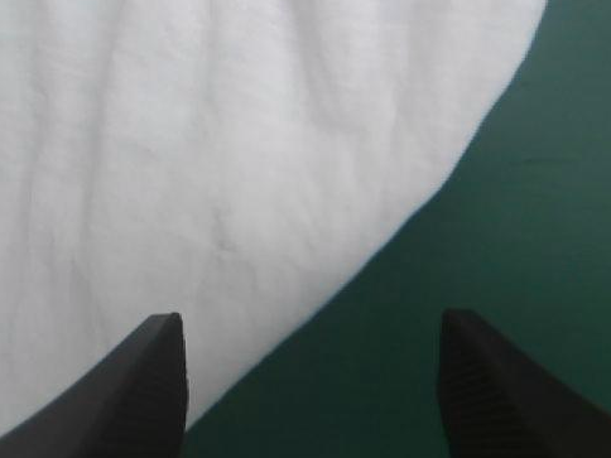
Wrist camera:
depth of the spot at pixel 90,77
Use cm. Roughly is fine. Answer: Approximately 16 cm.
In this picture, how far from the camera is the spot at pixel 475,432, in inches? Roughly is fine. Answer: The camera is 4 in from the spot at pixel 475,432.
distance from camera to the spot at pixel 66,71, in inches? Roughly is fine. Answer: It's about 6 in away.
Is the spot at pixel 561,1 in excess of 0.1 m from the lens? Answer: yep
